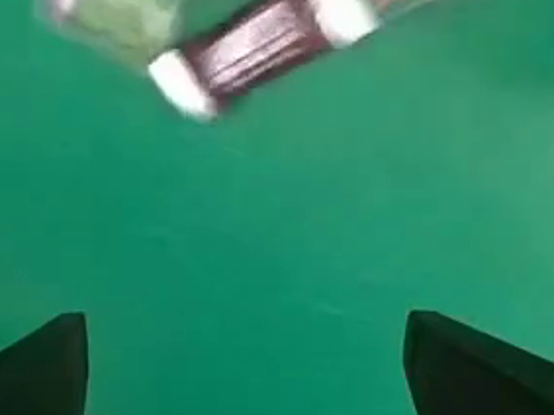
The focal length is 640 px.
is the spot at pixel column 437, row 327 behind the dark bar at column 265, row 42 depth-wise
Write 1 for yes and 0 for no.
0

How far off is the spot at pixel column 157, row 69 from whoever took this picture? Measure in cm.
26.4 cm

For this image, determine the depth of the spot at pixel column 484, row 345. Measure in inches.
3.7 in

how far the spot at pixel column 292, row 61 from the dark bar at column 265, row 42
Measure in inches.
0.5 in

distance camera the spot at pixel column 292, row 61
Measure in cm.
23.9 cm

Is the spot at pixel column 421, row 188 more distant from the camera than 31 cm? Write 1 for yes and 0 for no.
0

